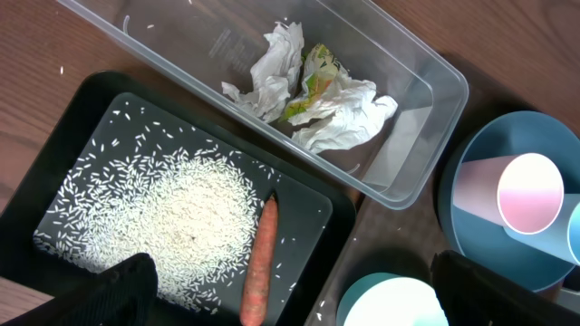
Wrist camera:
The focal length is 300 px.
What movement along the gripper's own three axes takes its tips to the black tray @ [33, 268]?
Looks like 22.6 centimetres to the left, 12.3 centimetres down and 11.7 centimetres forward.

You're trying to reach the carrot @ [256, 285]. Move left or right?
Left, judging by the image.

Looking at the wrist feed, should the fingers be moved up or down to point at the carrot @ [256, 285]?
Move down in the image.

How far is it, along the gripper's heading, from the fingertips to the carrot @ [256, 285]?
Close to 13.2 centimetres.

